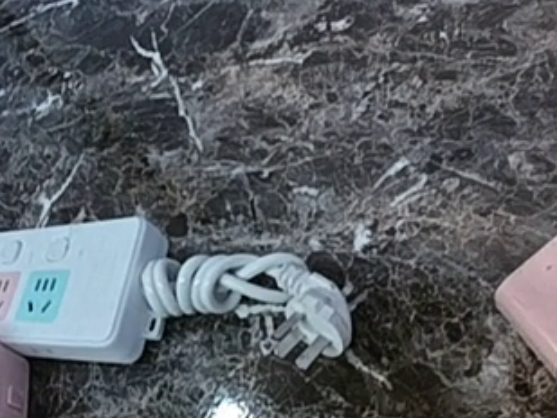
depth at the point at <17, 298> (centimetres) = 34
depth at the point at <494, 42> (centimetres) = 34
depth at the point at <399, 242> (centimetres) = 30
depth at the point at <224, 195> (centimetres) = 36
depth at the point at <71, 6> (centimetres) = 59
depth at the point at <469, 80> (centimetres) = 34
